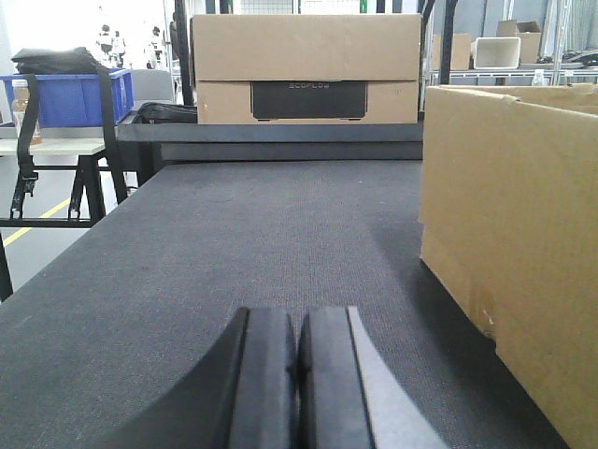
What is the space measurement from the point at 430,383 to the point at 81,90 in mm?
1288

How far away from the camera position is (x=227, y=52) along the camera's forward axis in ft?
3.001

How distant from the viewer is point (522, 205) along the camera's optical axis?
0.302 meters

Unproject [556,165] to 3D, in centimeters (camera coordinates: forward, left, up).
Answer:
(26.4, -15.3, 2.3)

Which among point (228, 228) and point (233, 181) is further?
point (233, 181)

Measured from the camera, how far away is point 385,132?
942mm

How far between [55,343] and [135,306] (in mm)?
75

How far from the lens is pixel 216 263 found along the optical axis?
0.530m

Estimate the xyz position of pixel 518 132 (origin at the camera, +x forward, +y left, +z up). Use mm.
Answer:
(300, -149, 47)

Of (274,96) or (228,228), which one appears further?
(274,96)

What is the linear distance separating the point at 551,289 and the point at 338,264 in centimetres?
26.4

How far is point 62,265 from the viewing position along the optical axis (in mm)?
540

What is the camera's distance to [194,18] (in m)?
0.909

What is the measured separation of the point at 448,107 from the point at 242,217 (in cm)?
35.0

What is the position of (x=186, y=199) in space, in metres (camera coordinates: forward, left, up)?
(0.764, 0.169, 0.009)

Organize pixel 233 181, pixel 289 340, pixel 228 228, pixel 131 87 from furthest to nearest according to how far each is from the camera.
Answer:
pixel 131 87
pixel 233 181
pixel 228 228
pixel 289 340

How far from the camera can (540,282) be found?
28.9 cm

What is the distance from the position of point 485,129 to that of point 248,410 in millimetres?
326

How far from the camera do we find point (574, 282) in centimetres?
25.5

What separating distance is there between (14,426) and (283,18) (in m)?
0.815

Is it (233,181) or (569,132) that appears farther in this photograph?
(233,181)

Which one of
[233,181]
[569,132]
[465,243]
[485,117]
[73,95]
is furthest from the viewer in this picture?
[73,95]

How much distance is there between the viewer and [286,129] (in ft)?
3.085
